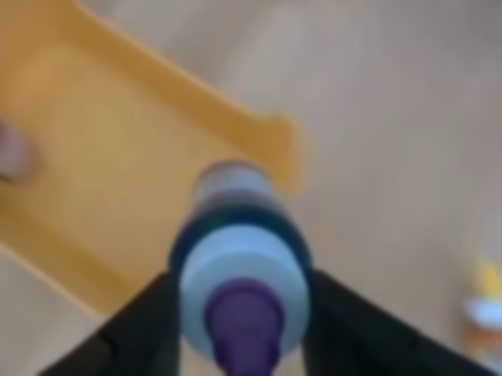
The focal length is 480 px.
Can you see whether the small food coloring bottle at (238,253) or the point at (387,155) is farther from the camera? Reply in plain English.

The point at (387,155) sits farther back.

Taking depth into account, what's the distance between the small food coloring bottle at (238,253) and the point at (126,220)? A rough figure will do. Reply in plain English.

Somewhere around 23 cm.

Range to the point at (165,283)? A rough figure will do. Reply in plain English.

9 cm.

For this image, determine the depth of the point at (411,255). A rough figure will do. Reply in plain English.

Maybe 34 cm.

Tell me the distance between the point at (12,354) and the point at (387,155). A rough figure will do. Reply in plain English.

I get 29 cm.

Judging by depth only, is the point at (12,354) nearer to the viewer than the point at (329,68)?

yes

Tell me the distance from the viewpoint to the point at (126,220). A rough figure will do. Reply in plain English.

Somewhere near 32 cm.

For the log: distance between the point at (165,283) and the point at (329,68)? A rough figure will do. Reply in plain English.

Roughly 29 cm.

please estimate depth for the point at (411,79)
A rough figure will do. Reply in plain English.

36 cm, roughly.

